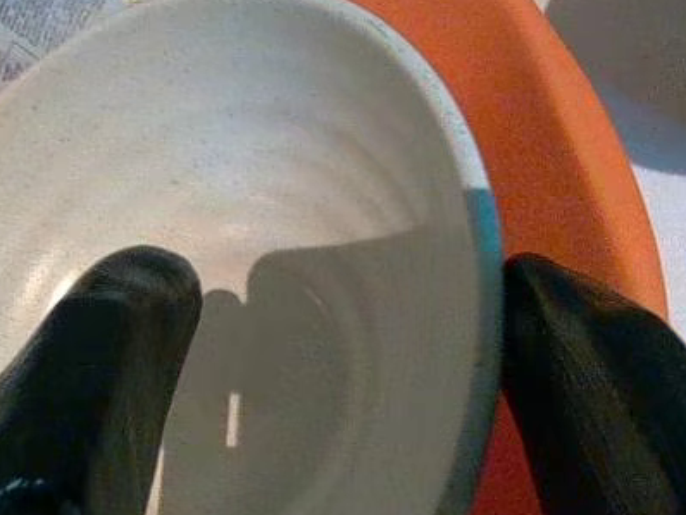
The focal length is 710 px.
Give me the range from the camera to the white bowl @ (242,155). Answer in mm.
150 mm.
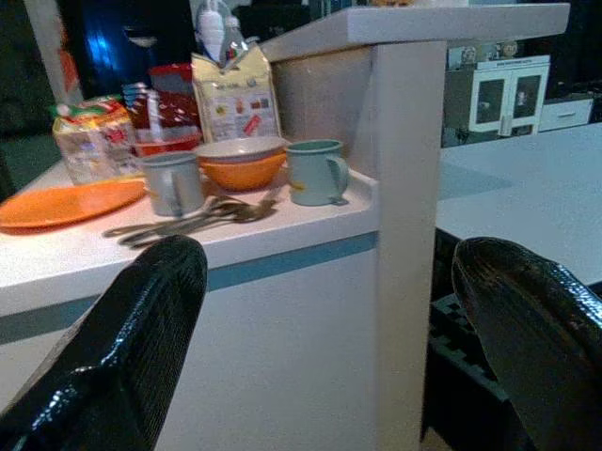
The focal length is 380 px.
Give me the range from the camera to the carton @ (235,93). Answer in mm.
720 mm.
